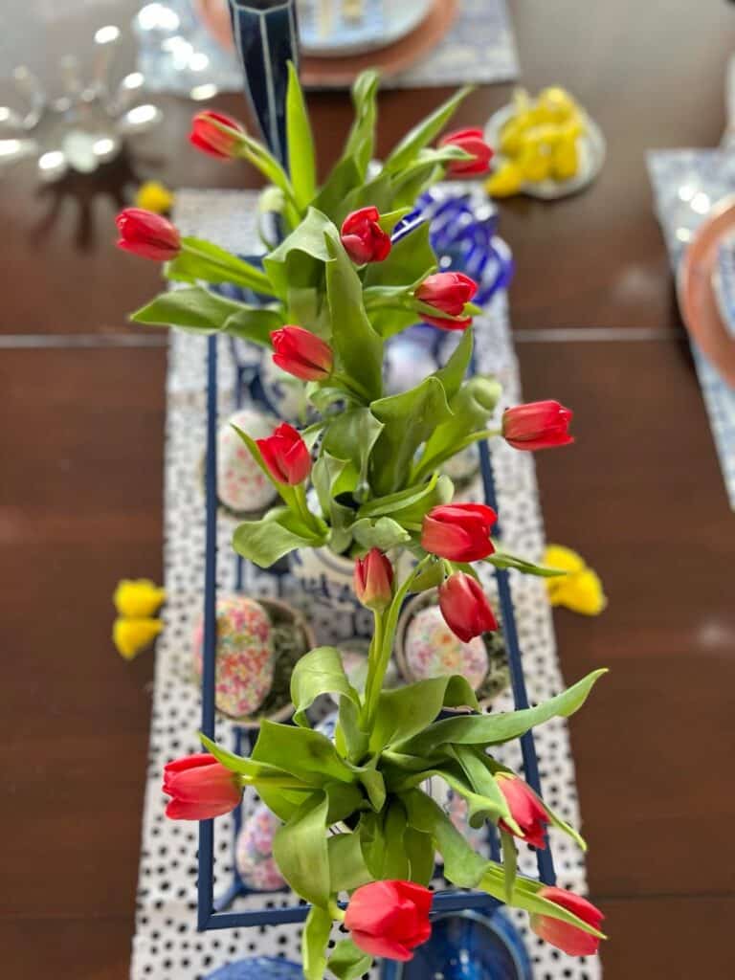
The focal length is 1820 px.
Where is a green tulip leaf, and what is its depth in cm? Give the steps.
Pixel: (499, 723)
Endpoints: (399, 749), (607, 671)
Size in pixels = sqrt((607 - 399)^2 + (749 - 671)^2) = 222 px
Actual size: about 13.9 cm
Distance = focal length * actual size / size in pixels = 1820 * 13.9 / 222 = 114.0 cm
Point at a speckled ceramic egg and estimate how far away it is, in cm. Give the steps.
Pixel: (239, 656)
Endpoints: (237, 596), (241, 717)
Size in pixels = sqrt((241 - 237)^2 + (717 - 596)^2) = 121 px
Actual size: about 9.1 cm
Distance = focal length * actual size / size in pixels = 1820 * 9.1 / 121 = 136.9 cm
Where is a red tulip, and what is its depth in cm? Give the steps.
Pixel: (389, 919)
Endpoints: (345, 926), (431, 910)
Size in pixels = sqrt((431 - 345)^2 + (926 - 910)^2) = 87 px
Actual size: about 4.7 cm
Distance = focal length * actual size / size in pixels = 1820 * 4.7 / 87 = 98.3 cm
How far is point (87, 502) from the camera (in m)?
1.602
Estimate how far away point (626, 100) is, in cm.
187.7
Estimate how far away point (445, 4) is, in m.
1.922
